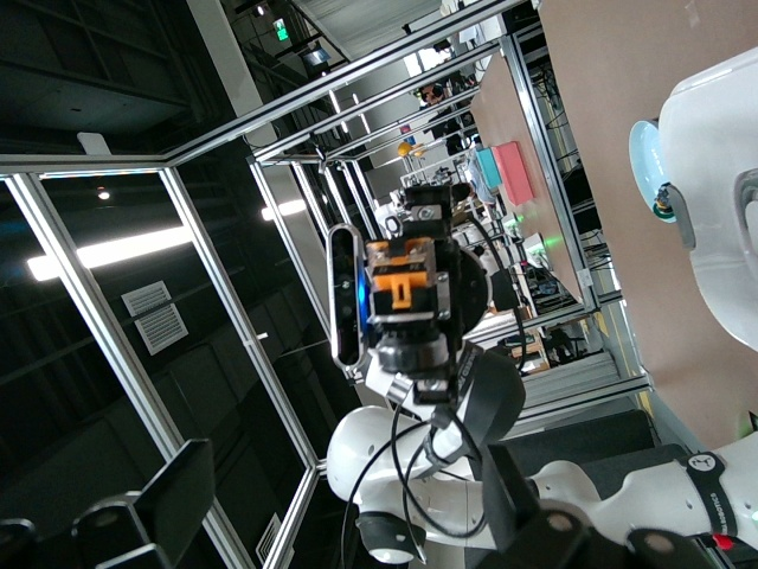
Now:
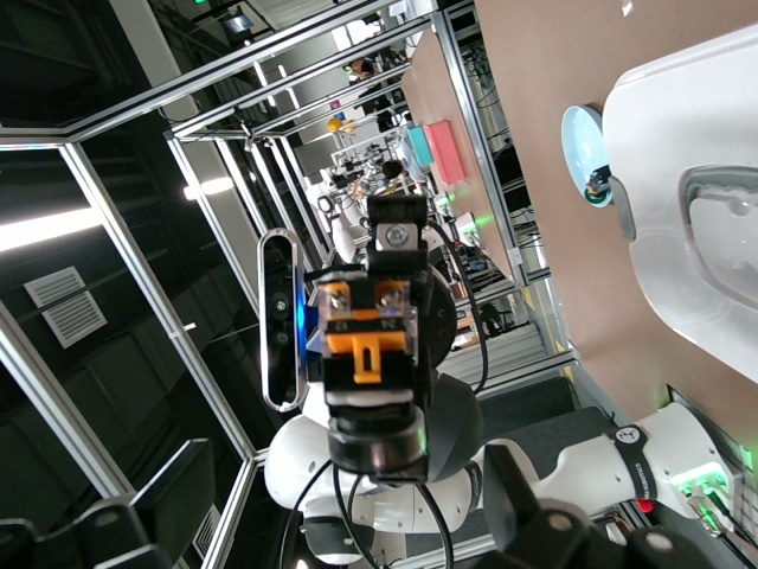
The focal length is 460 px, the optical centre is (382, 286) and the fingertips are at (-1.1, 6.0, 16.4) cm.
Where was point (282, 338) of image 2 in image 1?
[347, 311]
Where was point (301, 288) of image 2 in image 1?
[361, 273]
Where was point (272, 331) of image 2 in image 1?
[339, 304]
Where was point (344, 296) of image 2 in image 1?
[385, 250]
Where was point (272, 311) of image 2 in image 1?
[339, 288]
